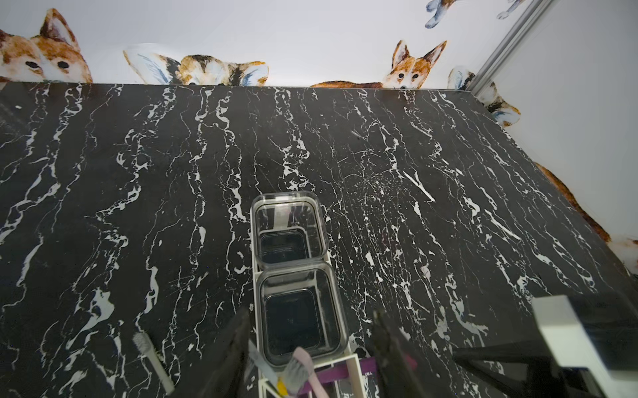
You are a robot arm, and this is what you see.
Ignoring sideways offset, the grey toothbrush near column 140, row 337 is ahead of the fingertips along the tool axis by 88 mm.
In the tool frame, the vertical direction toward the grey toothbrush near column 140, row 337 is down.
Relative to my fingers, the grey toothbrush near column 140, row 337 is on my left.
